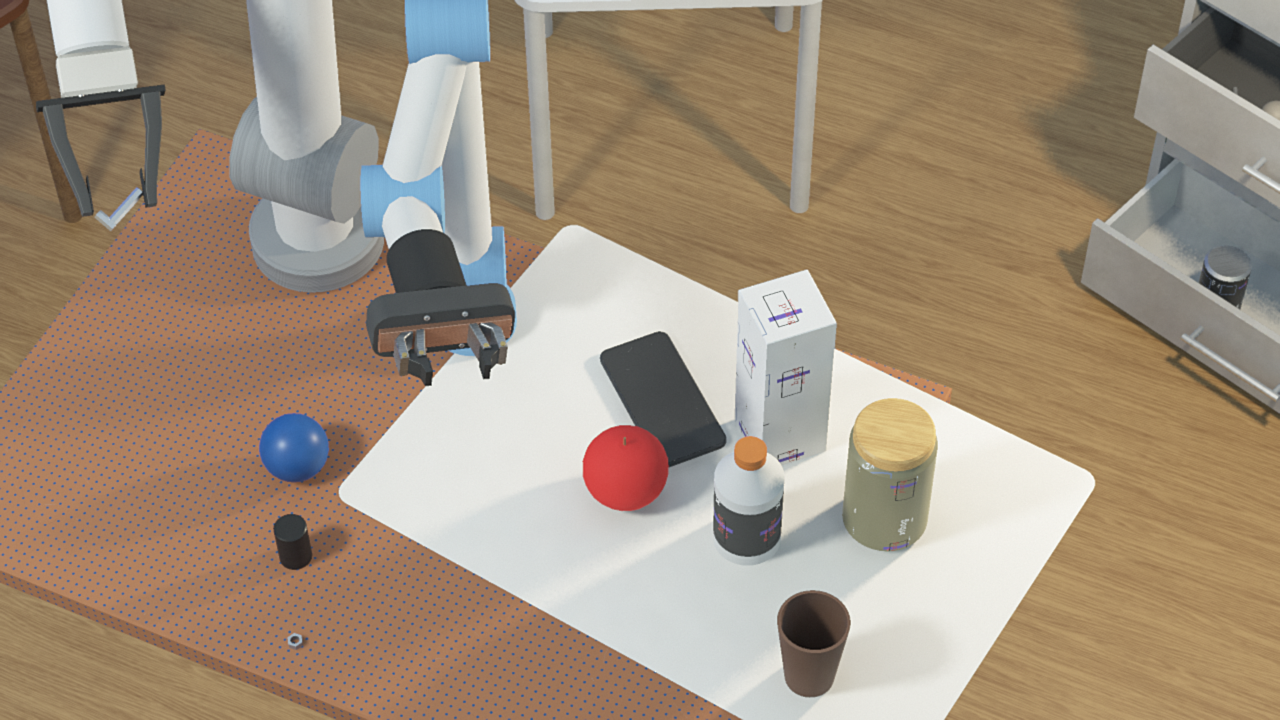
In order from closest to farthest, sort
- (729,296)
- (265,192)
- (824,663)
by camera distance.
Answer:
(824,663) → (265,192) → (729,296)

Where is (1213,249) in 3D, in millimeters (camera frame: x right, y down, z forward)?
(804, -155, 3662)

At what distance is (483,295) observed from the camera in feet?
7.514

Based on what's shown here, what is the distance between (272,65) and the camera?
2.479 m

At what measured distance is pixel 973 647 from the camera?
241.4cm

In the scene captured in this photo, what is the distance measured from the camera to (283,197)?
2593 millimetres

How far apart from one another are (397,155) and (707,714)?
1.905 feet

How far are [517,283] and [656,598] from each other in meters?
0.410

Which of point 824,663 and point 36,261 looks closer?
point 824,663

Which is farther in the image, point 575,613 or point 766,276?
point 766,276

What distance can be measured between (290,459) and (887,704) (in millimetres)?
610

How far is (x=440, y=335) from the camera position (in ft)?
7.494

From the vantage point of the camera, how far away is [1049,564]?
3509 millimetres

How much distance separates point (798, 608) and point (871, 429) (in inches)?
7.02

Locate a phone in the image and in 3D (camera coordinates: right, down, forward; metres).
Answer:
[663, 396], at (0.023, 0.036, 2.586)

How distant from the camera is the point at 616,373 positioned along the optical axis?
102.52 inches

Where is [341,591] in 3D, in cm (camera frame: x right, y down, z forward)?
(-28.1, 21.8, 245.8)

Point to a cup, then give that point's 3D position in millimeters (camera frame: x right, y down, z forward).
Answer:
(812,640), at (158, 257, 2391)

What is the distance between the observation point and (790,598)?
233.8 cm
